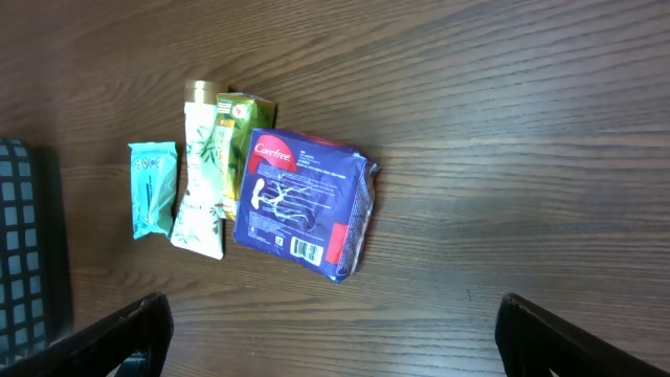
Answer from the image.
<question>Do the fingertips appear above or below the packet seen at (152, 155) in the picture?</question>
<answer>The fingertips appear below the packet seen at (152, 155) in the picture.</answer>
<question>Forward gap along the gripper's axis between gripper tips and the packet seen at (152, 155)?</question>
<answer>The packet seen at (152, 155) lies ahead of the gripper tips, along the gripper axis, by 34.7 centimetres.</answer>
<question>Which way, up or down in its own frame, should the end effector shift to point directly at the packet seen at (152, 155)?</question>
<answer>In the gripper frame, pointing straight at the packet seen at (152, 155) requires the gripper to move down.</answer>
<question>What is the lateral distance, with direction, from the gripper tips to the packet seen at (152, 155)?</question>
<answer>The lateral shift required before the jaws line up with the packet seen at (152, 155) is 23.8 centimetres to the left.</answer>
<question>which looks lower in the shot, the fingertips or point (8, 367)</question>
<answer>In the shot, point (8, 367) appears lower than the fingertips.</answer>
